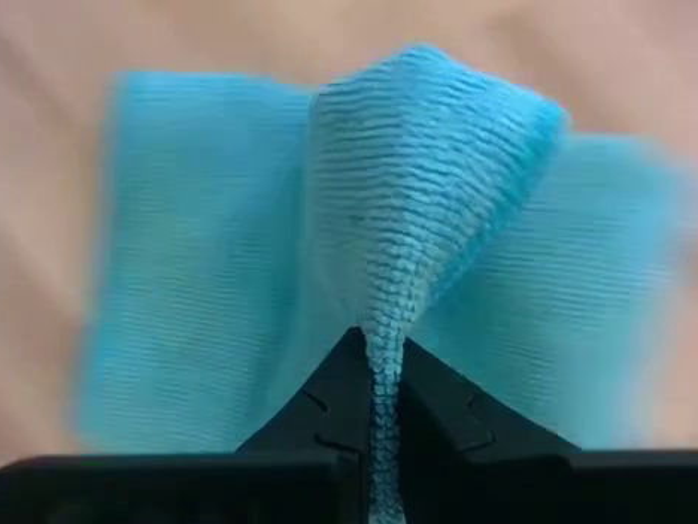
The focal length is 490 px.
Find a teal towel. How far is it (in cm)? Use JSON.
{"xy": [391, 203], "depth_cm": 10.3}
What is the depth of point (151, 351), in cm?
17.3
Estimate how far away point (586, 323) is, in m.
0.16
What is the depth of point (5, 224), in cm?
17.9
